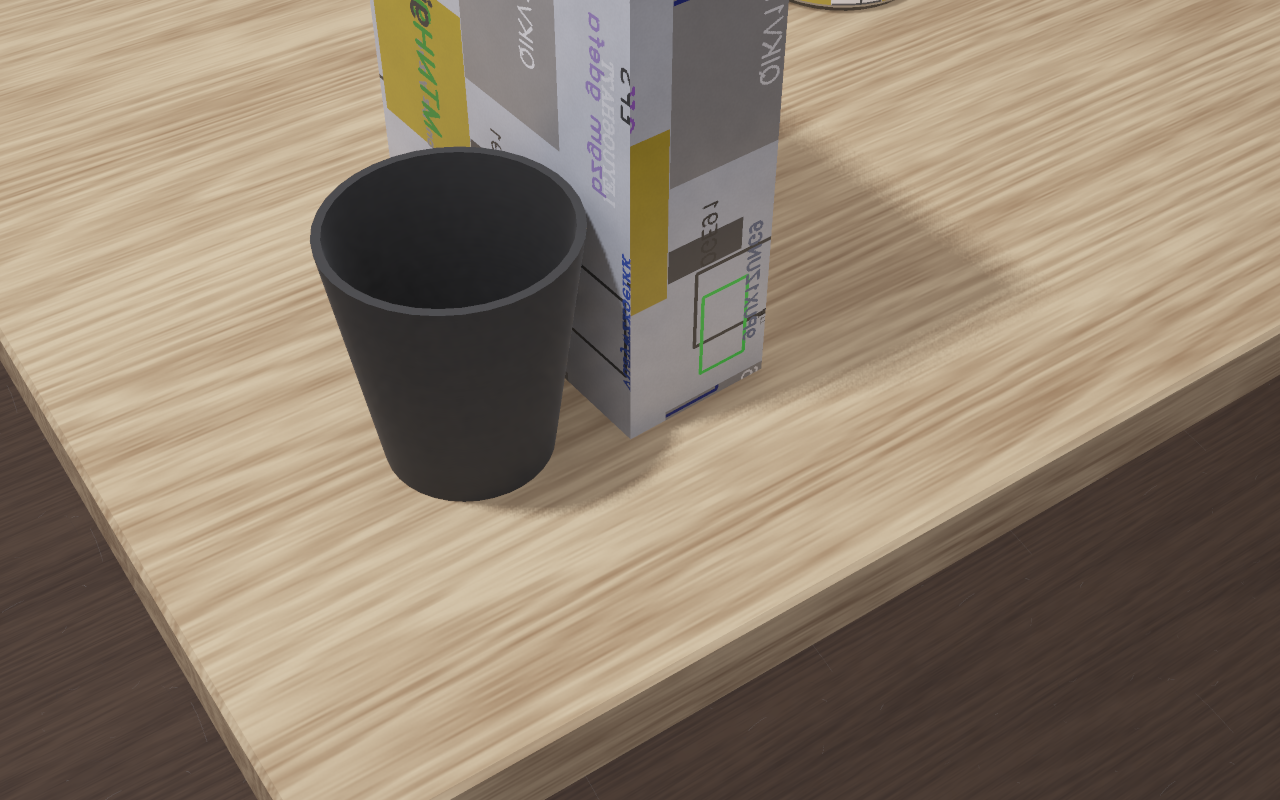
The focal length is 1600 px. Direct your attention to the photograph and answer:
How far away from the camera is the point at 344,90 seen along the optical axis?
26.93 inches

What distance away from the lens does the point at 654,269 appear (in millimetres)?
488

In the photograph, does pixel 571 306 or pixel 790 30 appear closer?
pixel 571 306

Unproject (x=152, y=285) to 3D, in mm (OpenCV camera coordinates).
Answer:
(-180, -42, 589)

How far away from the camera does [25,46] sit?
0.709 metres

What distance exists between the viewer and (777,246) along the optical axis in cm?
60.7

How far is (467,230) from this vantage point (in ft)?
1.687

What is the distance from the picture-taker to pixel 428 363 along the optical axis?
0.458m

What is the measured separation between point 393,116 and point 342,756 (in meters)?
0.241

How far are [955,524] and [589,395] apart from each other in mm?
129

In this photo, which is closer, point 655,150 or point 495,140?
point 655,150

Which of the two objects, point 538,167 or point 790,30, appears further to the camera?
point 790,30

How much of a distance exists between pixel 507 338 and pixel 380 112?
25.0cm

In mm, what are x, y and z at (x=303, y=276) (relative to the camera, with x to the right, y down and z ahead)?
(-125, -46, 593)

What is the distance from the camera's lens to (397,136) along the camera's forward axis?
22.84 inches

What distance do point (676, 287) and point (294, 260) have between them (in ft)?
0.571

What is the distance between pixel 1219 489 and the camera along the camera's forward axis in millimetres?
1694
